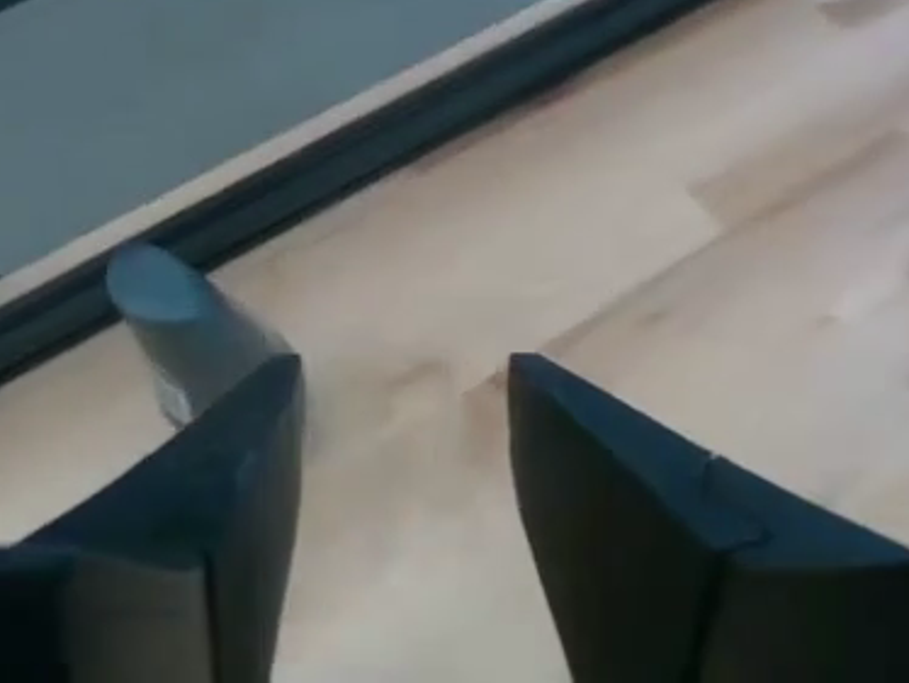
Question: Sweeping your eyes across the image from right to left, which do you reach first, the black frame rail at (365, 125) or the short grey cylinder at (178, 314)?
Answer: the black frame rail

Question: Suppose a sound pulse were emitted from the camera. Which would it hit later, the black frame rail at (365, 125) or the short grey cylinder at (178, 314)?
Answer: the black frame rail

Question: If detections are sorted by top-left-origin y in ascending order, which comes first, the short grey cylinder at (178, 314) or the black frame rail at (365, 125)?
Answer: the black frame rail

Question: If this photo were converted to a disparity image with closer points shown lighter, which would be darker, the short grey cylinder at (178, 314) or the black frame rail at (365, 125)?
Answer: the black frame rail

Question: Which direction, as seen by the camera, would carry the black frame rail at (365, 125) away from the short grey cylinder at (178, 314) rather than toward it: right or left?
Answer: right

